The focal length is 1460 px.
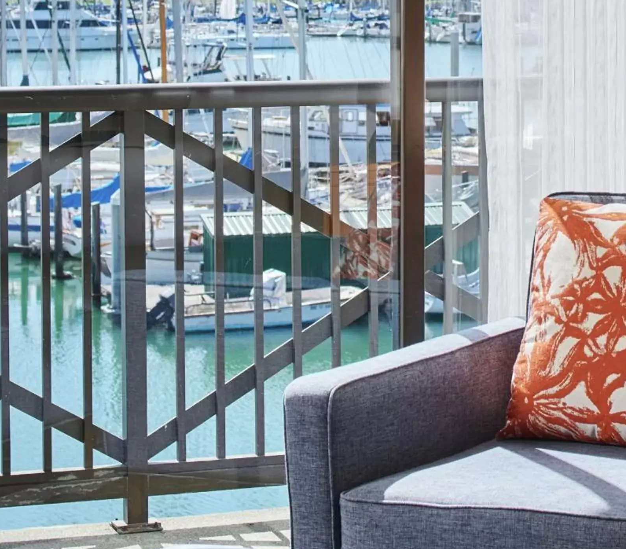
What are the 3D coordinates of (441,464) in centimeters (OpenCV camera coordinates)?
(22, 33, 253)

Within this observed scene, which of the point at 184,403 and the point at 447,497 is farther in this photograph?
the point at 184,403

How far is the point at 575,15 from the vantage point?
3.18 m

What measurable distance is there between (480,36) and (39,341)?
1157mm

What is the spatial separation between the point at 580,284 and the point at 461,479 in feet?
1.62

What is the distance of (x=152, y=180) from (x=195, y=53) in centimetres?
28

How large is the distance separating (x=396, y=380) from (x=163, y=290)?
0.79 metres

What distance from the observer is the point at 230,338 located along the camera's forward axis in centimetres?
320

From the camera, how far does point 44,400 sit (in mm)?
3097

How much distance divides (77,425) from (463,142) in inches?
40.9

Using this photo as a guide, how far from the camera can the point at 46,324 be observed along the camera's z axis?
3.09 metres

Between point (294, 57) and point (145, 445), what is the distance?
891 mm

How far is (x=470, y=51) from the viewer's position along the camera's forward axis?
3221 mm

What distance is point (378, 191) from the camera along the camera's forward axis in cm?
323

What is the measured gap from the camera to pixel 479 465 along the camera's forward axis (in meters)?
2.50

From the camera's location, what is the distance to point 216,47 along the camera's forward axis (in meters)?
3.10

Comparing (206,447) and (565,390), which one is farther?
(206,447)

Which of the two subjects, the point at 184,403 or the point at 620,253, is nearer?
the point at 620,253

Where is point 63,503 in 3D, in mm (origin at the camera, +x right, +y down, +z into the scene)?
(-521, 479, 3118)

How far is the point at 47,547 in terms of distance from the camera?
124 inches

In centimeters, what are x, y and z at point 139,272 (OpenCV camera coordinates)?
(-37, -1, 314)
